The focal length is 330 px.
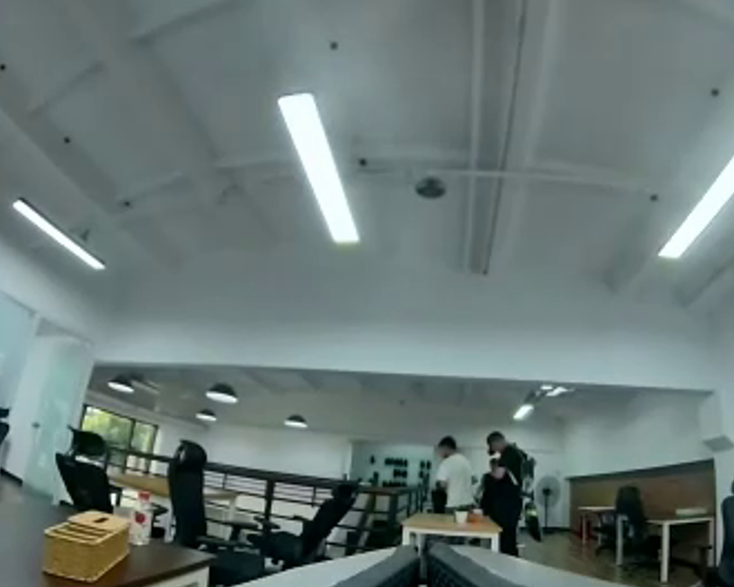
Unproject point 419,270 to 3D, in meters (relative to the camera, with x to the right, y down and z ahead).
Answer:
(0.573, -0.269, 3.769)

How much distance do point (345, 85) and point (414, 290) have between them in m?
2.037

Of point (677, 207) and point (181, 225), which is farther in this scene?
point (181, 225)

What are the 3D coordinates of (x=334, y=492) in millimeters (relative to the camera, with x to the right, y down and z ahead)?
(-270, 1433, 2173)

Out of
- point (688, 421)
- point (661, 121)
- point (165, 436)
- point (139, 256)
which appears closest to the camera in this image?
point (661, 121)

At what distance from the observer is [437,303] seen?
350.0cm

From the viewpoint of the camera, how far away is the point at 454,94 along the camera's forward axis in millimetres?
2341

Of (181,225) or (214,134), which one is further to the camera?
(181,225)

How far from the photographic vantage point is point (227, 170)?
3372 millimetres

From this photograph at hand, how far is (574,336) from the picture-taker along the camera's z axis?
299.8 cm

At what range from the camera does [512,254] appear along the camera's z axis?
3.445 m

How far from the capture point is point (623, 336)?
2.882m

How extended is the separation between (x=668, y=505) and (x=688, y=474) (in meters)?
0.552

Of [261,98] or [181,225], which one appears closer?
[261,98]

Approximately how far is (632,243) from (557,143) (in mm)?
1441

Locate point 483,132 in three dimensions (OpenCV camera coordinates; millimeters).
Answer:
(818, -1222, 2392)

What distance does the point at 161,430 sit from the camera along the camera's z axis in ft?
16.876

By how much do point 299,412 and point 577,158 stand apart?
5.134 m

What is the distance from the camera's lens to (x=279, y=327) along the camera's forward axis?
3.744 meters

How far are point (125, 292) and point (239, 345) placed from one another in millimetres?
2516

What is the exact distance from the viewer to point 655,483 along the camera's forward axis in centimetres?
313.4

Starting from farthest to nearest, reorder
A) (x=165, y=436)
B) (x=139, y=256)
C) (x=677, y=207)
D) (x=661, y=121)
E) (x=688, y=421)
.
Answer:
(x=165, y=436), (x=139, y=256), (x=688, y=421), (x=677, y=207), (x=661, y=121)

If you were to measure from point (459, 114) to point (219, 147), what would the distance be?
2.169 m
